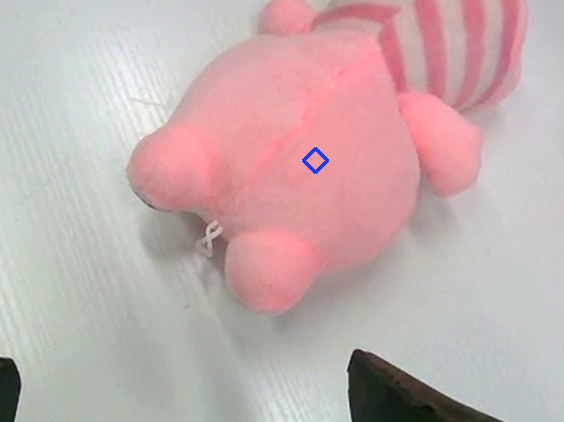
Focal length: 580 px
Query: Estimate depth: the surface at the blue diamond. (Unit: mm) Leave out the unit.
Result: 229
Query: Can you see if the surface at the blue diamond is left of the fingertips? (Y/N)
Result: N
